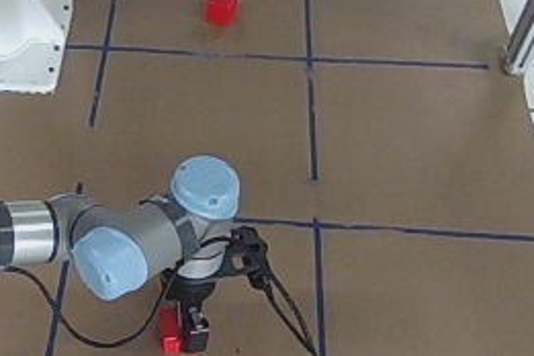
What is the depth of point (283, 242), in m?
1.219
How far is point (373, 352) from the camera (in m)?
1.108
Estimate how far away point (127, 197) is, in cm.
127.1
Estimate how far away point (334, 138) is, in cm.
134.8
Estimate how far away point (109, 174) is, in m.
1.300
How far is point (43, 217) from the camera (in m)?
0.871
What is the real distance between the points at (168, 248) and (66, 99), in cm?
67.8
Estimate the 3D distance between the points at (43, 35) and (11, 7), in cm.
10.5
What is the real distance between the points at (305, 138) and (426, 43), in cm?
36.8
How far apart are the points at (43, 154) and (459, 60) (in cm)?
81.4
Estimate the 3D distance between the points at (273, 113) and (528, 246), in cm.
48.8
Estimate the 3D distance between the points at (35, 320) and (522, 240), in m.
0.785
